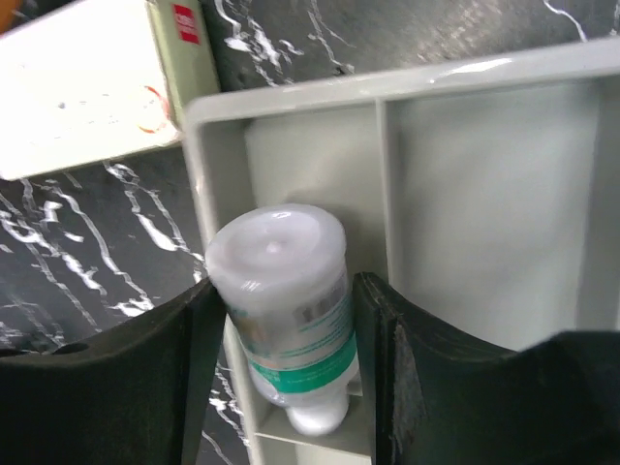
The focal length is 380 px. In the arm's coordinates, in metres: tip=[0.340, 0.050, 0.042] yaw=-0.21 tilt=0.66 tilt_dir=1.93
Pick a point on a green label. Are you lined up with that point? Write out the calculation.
Green label: at (292, 382)
Going straight down, the gripper lands at: (289, 279)
Offset right in the image ≈ 0.012 m
Offset up in the image ≈ -0.026 m
Image right, in the arm's axes = (cos(yaw), sin(yaw)) = (cos(-0.21), sin(-0.21)) = (0.978, -0.208)
Image up, in the arm's axes = (-sin(yaw), cos(yaw)) = (0.208, 0.978)
Move = offset right × image right + offset up × image up = 0.012 × (0.978, -0.208) + (-0.026) × (0.208, 0.978) = (0.006, -0.028) m
Goal = tip + move = (0.340, 0.050) + (0.006, -0.028) = (0.346, 0.022) m
Length of the move = √(0.006² + (-0.028)²) = 0.029 m
Lined up (within 0.02 m)? 0.029 ≥ 0.02, so no
